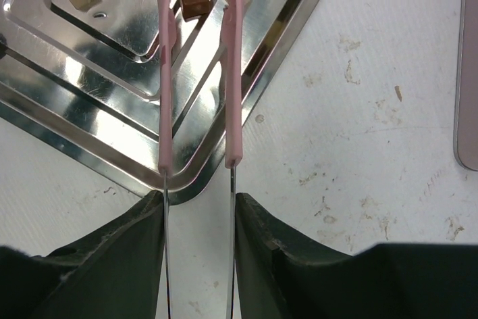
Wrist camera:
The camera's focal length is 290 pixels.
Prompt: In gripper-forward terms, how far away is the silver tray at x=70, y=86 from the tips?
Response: Around 10.3 centimeters.

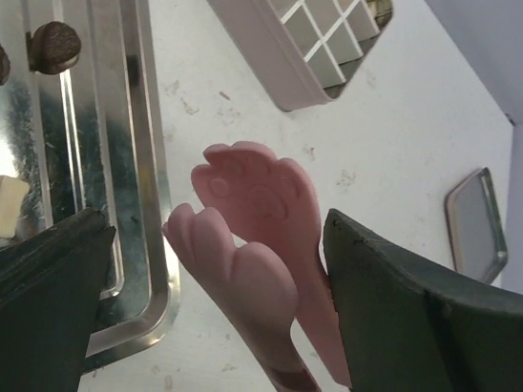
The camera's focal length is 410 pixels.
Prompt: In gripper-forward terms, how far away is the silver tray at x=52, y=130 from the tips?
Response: Around 11.0 centimeters.

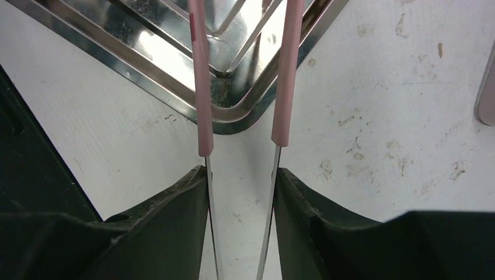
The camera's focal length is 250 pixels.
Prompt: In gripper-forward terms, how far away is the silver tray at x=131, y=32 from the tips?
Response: Around 11.1 centimeters.

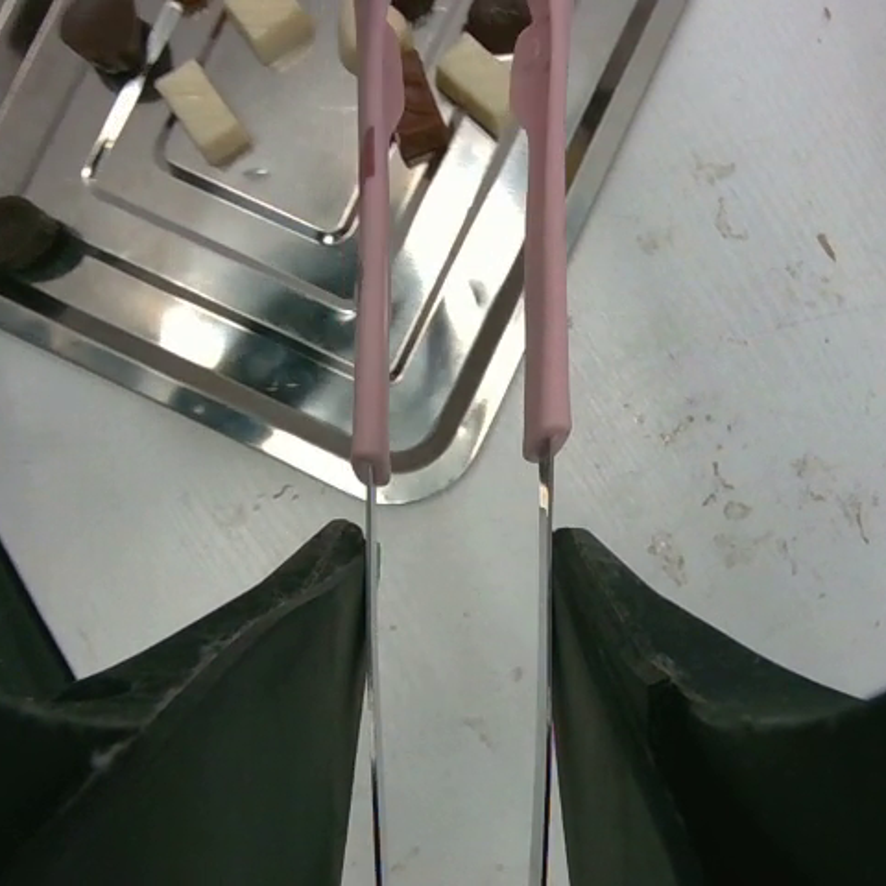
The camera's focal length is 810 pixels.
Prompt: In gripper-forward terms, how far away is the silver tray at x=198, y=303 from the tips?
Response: Around 17.0 centimeters.

